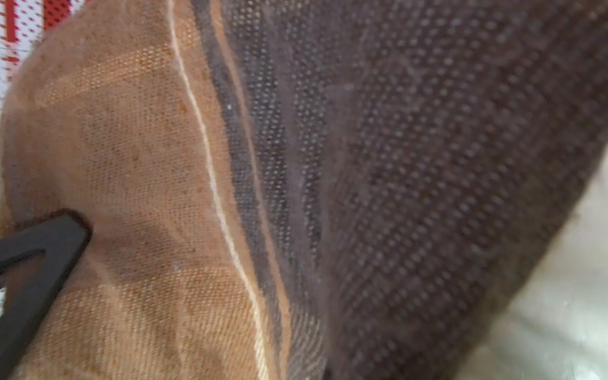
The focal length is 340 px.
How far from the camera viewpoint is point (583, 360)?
14.2 cm

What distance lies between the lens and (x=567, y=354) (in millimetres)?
146

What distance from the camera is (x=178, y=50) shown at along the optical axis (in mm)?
123

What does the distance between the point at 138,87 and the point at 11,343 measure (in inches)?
4.34

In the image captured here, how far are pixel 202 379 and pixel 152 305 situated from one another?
38 millimetres

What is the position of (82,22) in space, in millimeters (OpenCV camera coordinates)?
(-89, -65, 154)

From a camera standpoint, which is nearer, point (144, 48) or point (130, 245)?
point (144, 48)

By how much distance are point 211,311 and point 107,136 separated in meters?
0.08

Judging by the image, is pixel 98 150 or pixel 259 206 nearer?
pixel 259 206

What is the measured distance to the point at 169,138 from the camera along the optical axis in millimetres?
142

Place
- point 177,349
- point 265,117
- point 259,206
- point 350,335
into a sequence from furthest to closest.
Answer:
1. point 177,349
2. point 259,206
3. point 265,117
4. point 350,335

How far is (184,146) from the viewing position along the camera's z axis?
0.462 ft

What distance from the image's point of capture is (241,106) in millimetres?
114

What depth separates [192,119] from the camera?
13.4 centimetres

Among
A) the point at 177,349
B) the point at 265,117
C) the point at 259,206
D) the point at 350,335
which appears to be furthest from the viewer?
the point at 177,349

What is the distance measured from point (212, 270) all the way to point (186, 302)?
0.059 ft

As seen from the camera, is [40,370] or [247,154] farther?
[40,370]

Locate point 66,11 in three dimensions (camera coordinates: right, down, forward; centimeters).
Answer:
(-25.0, -18.1, 40.6)

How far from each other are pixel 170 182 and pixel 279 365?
0.08 meters

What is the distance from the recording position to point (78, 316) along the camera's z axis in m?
0.17

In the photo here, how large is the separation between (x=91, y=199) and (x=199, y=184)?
54 mm

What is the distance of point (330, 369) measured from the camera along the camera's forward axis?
7.6 cm

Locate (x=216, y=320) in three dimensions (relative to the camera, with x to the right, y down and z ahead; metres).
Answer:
(-0.036, 0.052, 0.163)
